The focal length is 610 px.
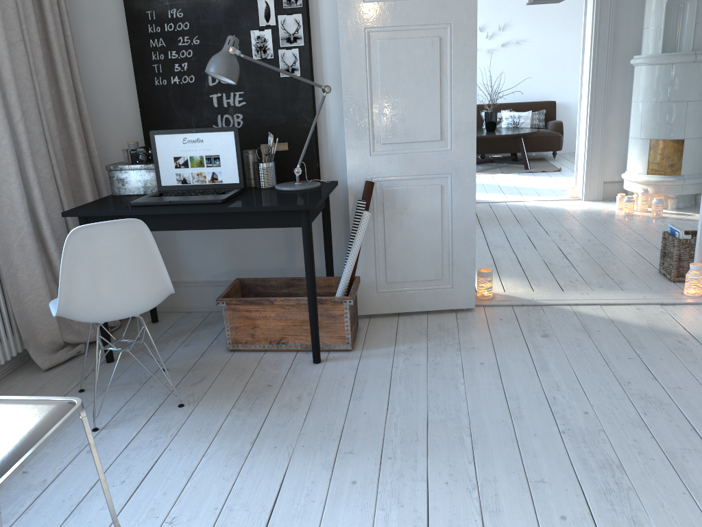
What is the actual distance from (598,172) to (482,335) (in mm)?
3672

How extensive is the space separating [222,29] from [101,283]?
1561 millimetres

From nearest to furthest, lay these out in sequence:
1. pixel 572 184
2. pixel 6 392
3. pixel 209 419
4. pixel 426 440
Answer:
pixel 426 440
pixel 209 419
pixel 6 392
pixel 572 184

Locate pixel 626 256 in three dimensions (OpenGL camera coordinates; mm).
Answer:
(1902, 122, -4189)

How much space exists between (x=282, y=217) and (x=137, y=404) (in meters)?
1.00

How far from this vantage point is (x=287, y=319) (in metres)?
2.93

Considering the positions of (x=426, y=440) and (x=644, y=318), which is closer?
(x=426, y=440)

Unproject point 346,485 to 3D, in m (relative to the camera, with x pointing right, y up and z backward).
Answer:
(-0.01, -0.68, -1.96)

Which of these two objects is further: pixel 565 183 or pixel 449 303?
pixel 565 183

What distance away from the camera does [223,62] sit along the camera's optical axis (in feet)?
8.76

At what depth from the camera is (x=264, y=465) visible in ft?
6.85

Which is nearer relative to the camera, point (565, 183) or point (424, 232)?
point (424, 232)

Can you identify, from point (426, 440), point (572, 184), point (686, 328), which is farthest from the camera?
point (572, 184)

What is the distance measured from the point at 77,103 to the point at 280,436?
2.12 meters

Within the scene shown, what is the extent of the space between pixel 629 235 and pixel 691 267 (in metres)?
1.45

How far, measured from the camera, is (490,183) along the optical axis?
7.39 metres

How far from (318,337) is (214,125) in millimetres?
1304

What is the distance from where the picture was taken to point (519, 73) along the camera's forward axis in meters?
9.54

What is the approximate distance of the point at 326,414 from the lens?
2391 millimetres

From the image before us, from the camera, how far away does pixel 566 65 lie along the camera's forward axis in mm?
9421

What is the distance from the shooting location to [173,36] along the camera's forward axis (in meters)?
3.13

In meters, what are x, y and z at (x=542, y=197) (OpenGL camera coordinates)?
(1.99, 0.80, -6.32)

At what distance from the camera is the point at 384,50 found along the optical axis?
295 cm
